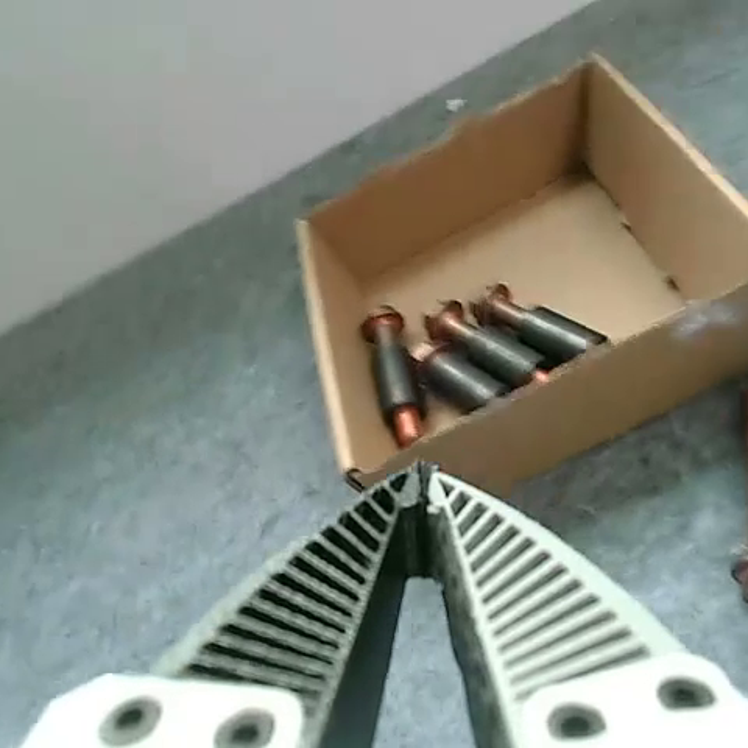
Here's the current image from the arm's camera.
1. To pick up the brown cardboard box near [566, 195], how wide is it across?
6.0 in
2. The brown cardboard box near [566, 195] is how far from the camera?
13.2 in
